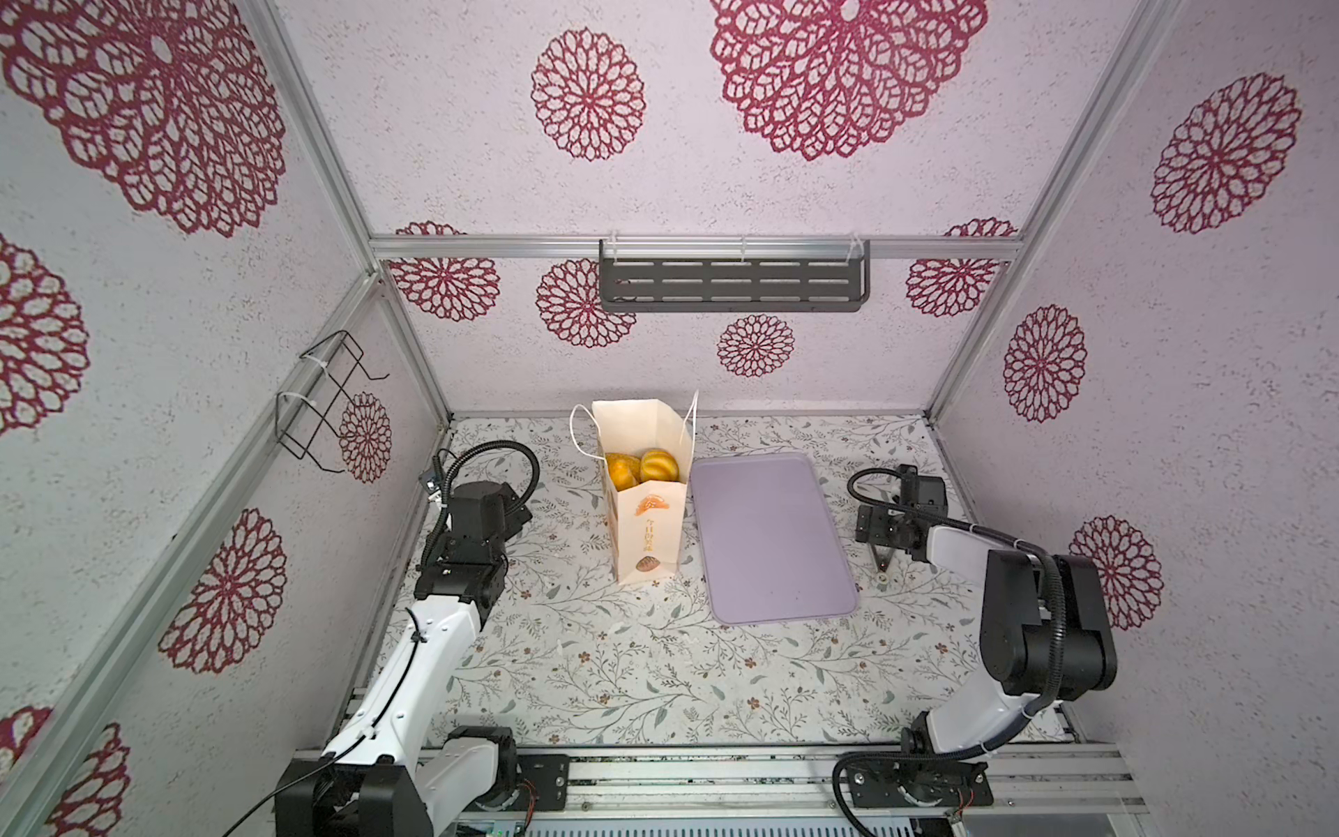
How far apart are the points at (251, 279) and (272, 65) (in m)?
0.308
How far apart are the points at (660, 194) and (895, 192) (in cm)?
40.5
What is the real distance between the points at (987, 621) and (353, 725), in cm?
59.9
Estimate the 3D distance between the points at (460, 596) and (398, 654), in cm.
8.3
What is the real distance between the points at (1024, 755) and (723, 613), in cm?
49.7
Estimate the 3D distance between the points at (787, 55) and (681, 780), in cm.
106.6
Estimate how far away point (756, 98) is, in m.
0.785
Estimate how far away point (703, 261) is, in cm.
95.2
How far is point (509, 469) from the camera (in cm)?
113.9
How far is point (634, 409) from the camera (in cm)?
89.9
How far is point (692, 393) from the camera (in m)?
1.255
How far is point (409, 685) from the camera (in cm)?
46.6
